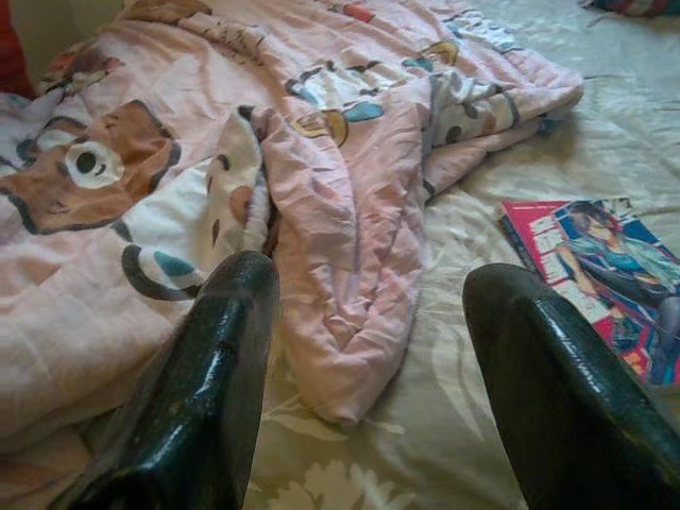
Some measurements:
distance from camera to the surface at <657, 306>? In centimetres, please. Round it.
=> Looks like 34 centimetres.
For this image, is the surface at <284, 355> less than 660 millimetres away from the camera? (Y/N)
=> Y
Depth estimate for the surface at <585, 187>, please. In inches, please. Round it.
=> It's about 19 inches away.
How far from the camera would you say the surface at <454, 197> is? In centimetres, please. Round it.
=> Looks like 44 centimetres.
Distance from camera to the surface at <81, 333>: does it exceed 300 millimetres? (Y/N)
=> N
